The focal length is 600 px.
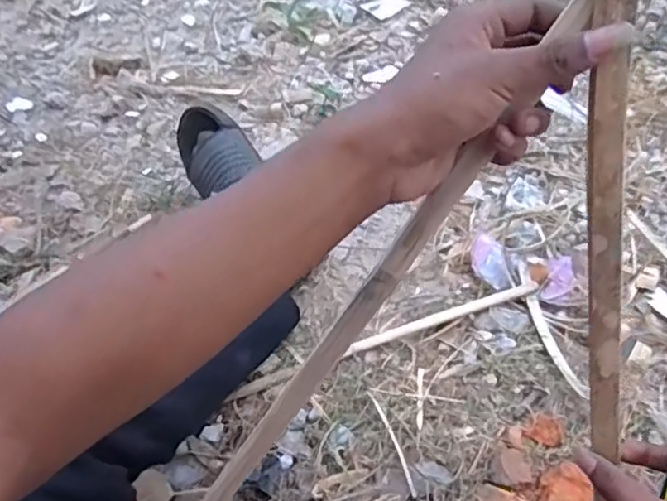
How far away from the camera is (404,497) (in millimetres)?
618

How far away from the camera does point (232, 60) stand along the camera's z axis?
1.286 metres

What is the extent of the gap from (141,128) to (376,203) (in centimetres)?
89.6

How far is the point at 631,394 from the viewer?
2.343ft

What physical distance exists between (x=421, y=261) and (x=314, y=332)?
19.8 centimetres

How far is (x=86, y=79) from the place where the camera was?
1249 millimetres

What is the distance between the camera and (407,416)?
2.266 ft

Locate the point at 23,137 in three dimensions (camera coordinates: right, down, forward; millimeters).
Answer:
(-530, -186, 1122)

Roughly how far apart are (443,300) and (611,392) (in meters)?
0.472

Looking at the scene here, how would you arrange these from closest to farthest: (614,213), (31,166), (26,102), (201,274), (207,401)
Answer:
(201,274) → (614,213) → (207,401) → (31,166) → (26,102)

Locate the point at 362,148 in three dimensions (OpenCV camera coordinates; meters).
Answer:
(0.015, -0.047, 0.302)

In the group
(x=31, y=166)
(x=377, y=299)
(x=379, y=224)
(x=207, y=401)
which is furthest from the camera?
(x=31, y=166)

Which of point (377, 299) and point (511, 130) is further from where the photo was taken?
point (377, 299)

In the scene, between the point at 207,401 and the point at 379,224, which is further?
the point at 379,224

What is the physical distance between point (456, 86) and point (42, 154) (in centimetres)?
95.5

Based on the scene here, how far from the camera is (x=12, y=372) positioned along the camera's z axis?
0.835 ft

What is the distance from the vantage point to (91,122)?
1.146m

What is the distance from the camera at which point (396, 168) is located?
31.7 cm

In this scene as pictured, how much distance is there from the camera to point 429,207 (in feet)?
1.185

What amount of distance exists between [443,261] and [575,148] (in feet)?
1.194

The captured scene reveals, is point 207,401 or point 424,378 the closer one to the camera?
point 207,401

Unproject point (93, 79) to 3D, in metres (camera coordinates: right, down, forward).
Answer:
(-0.453, -0.316, 1.248)

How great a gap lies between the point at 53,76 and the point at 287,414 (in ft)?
3.513
